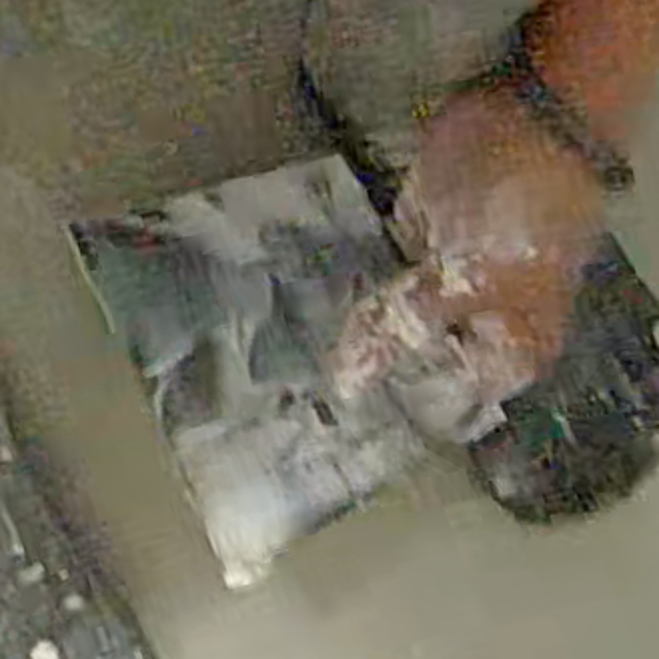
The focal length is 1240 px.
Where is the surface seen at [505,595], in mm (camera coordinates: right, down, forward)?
(64, 97, 448)

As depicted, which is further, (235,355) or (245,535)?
(235,355)

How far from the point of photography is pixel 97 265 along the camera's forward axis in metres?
0.425

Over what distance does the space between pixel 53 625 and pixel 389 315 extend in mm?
160

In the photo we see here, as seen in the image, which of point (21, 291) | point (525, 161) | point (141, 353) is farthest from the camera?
point (21, 291)

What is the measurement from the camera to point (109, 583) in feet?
1.450

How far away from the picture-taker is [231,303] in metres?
0.417

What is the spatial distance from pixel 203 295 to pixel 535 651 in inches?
6.82

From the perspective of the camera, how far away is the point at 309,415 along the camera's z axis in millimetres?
391

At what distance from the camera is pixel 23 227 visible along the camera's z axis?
50.7 cm

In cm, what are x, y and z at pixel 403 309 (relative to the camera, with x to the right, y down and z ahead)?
(2.3, -0.6, 38.5)

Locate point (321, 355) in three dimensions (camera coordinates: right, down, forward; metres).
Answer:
(-0.003, 0.008, 0.402)

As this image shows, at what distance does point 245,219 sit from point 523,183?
0.110 metres

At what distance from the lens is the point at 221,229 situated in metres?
0.437

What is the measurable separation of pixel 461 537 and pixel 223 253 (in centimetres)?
13.6

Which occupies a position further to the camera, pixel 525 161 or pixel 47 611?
pixel 47 611

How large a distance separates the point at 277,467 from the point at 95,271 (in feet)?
0.322

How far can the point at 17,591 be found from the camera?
43.3cm

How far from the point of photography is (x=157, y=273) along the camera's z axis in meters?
0.425

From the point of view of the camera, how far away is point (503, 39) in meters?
0.347

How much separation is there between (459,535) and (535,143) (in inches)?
6.40

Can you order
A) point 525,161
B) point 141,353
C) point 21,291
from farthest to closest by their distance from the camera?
point 21,291, point 141,353, point 525,161

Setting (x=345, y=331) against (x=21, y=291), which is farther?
(x=21, y=291)
